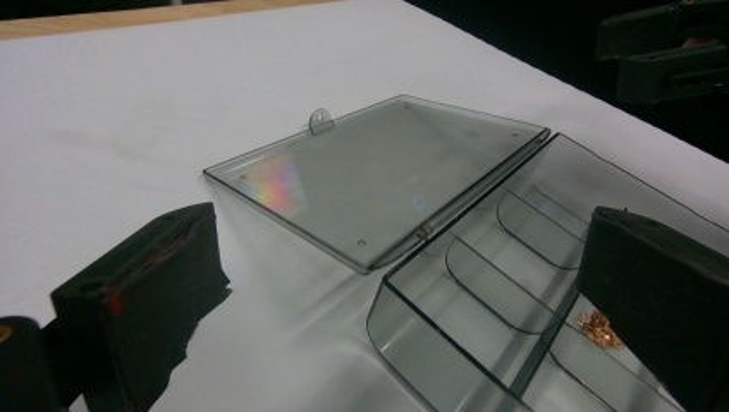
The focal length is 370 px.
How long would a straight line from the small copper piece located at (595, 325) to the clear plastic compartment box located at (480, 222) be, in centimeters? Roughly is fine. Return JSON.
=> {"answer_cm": 8}
